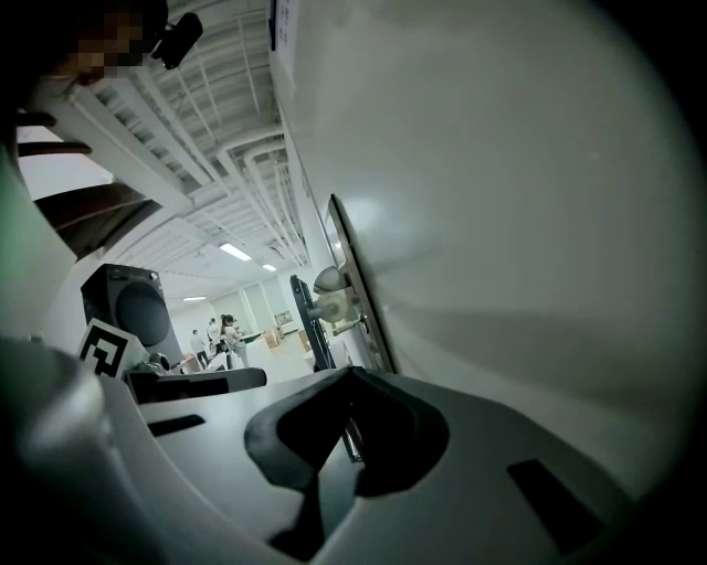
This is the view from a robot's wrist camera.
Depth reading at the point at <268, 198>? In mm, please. 1675 mm
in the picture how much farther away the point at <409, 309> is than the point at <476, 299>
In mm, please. 71 mm
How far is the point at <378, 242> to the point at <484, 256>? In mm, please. 103 mm
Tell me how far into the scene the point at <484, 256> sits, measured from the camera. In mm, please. 61 mm
